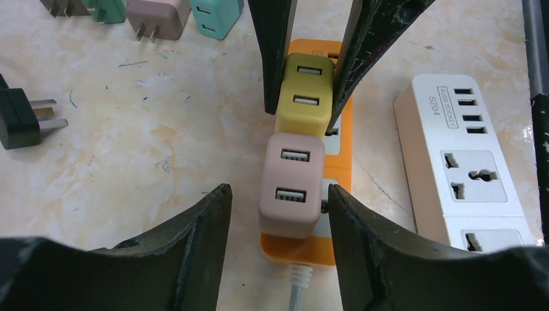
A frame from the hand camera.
Q: If the end effector travels 10mm straight along where it's pointed, does it stop short of the white plastic power strip seen at (463,162)?
Options: No | Yes
A: Yes
Q: Is the gap between the fingertips and the orange plastic power strip seen at (345,162) smaller than 90mm?
Options: Yes | No
A: Yes
Q: aim check on the white plastic power strip seen at (463,162), tolerance 50mm
Options: Yes | No
A: No
